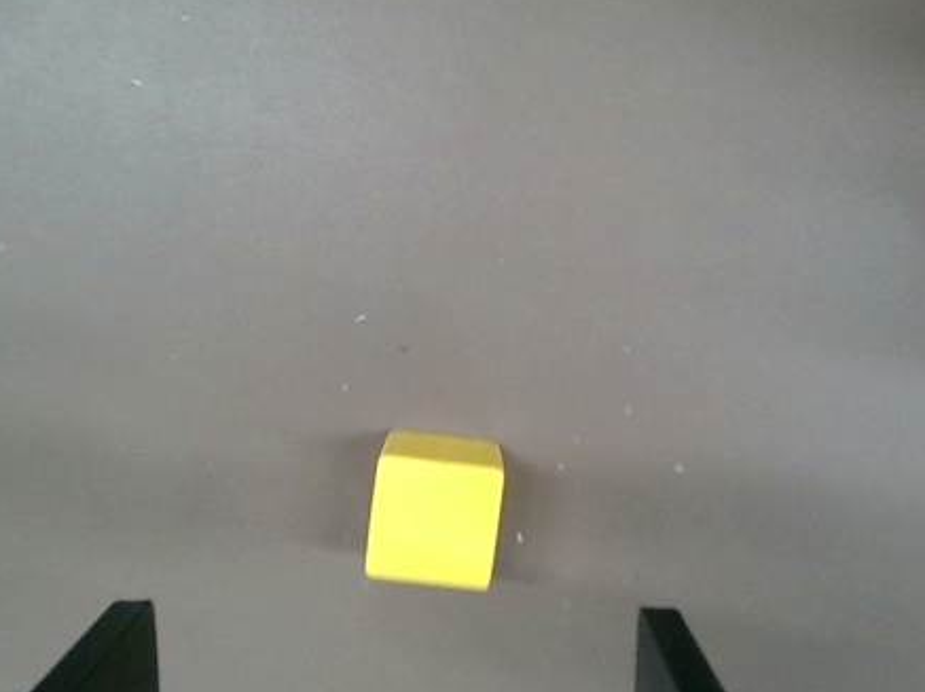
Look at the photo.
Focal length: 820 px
(1) Advance the TCP 15 inches along its approach direction: would it remain short of the block at (437, 508)?
Solution: nope
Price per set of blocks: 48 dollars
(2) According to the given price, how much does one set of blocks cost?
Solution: 48 dollars
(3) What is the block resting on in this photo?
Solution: The block is resting on a plain grey surface.
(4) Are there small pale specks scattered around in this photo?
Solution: Yes, there are.
(5) Is the closest approach of the TCP's axis to the block at (437, 508) within 2 inches?
Solution: yep
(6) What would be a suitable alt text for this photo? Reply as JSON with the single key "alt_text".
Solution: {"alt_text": "A yellow block on a grey surface, with two black gripper fingers at the bottom edge"}
